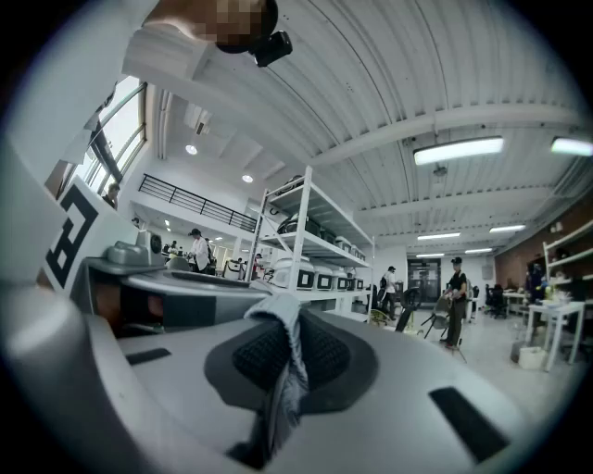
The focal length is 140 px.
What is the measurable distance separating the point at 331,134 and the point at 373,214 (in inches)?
88.06

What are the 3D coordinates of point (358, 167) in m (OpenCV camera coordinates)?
(0.988, -1.149, 2.043)

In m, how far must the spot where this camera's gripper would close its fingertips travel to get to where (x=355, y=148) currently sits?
1.962

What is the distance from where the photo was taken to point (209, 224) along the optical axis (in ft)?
18.294

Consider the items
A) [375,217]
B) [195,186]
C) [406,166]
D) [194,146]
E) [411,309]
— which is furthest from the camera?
[195,186]

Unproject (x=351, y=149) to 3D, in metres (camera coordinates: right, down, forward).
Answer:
(0.684, -1.114, 1.539)

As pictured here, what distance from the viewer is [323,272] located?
53.89 inches

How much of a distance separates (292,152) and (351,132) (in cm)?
83.3

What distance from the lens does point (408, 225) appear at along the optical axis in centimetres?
354.6

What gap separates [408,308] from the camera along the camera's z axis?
29.69 inches

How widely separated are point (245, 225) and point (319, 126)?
228.54 inches

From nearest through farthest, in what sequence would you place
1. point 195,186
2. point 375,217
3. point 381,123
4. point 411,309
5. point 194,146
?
point 411,309, point 381,123, point 375,217, point 194,146, point 195,186

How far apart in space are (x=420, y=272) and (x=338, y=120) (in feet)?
19.988

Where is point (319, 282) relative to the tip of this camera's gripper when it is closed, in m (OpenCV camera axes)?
(0.215, 0.388, 1.197)

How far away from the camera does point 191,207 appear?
5.054 m

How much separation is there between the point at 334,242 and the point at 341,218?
293mm

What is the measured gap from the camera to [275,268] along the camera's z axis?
46.95 inches

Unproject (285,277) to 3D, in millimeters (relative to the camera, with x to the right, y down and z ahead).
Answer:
(-92, 313, 1062)

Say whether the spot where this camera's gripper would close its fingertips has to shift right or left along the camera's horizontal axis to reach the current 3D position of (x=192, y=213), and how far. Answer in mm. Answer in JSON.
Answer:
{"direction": "left", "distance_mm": 4480}

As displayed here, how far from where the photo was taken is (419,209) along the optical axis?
2.403m

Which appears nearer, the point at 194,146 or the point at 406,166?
the point at 406,166

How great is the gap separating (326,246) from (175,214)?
20.913 feet

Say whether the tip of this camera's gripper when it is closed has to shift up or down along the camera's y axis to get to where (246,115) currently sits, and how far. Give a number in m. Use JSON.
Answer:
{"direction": "up", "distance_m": 1.466}

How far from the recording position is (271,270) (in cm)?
124.5

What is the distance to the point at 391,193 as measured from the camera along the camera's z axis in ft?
8.204

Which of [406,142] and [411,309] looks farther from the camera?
[406,142]

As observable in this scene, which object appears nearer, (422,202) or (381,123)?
(381,123)
